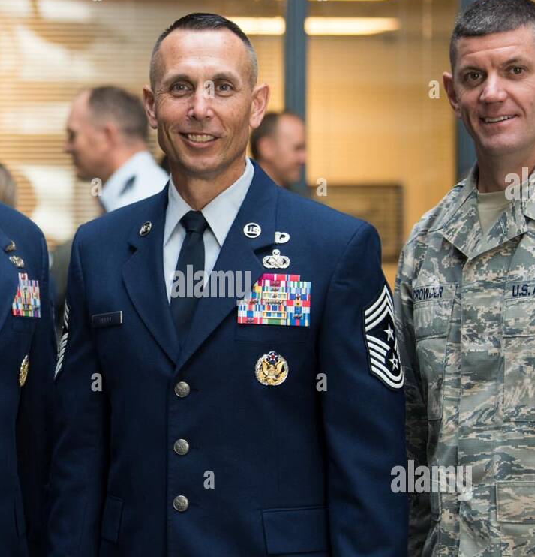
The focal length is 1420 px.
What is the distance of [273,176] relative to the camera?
5.84m

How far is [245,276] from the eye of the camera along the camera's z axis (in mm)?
2728

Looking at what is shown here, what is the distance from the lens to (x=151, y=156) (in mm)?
5288

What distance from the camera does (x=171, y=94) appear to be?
279 centimetres

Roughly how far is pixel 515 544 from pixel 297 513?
43 centimetres

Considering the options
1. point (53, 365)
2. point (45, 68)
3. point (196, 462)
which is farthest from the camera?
point (45, 68)

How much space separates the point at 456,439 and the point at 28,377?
39.2 inches

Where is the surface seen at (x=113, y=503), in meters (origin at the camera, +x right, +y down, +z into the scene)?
(-0.30, 0.44, 2.77)

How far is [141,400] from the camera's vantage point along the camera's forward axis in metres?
2.73

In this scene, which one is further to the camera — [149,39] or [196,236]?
[149,39]

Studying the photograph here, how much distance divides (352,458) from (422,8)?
4.00 meters

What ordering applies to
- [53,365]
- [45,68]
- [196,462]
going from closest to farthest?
1. [196,462]
2. [53,365]
3. [45,68]

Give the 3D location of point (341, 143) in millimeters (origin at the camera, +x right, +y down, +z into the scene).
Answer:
(325, -594, 6292)

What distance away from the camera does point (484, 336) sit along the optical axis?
2812 mm

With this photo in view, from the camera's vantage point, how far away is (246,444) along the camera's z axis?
2688 millimetres

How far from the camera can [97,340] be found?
2.82 m

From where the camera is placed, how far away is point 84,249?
293 centimetres

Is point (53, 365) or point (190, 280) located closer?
point (190, 280)

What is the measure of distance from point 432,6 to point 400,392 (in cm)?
388

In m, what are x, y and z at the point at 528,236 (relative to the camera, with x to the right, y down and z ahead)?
(0.51, -0.08, 2.81)

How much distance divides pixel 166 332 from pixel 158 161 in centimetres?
340

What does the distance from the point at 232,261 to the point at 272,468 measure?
40cm
